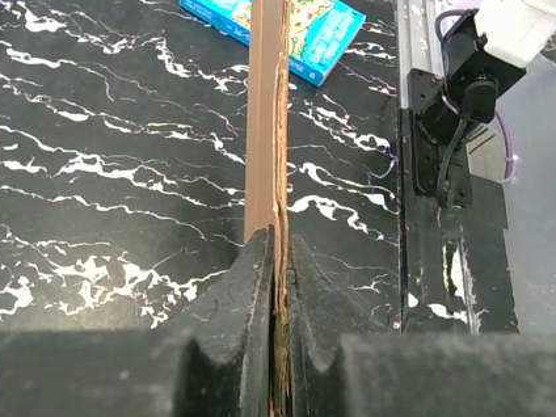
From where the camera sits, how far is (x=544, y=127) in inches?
27.12

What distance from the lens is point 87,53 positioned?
53.6 centimetres

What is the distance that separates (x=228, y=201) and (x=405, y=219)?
189 mm

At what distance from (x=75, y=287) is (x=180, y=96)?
0.229m

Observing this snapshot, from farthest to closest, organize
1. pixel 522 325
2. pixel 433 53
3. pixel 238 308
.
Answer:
pixel 433 53, pixel 522 325, pixel 238 308

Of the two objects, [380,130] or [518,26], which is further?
[380,130]

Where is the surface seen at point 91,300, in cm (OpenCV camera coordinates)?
(-14.6, 7.2, 40.8)

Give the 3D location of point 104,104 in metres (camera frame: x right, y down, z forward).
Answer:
(-0.173, -0.104, 0.508)

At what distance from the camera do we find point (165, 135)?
50.8cm

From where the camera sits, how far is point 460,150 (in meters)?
0.605

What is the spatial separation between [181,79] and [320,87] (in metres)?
0.164

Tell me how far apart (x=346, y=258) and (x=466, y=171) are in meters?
0.199

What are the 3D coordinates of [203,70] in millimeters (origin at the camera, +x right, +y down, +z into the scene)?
(-83, -155, 568)

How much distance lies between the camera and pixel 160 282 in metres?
0.431

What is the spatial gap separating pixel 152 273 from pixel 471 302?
30.5 cm

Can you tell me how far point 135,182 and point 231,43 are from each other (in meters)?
0.228

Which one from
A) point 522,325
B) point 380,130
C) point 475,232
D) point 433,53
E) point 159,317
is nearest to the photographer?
point 159,317

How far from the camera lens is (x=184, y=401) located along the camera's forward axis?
3.7 centimetres

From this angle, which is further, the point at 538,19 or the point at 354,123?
the point at 354,123

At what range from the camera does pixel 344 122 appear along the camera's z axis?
0.587m

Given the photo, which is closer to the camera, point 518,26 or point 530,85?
point 518,26

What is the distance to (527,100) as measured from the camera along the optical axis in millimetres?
712

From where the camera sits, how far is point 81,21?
556 mm
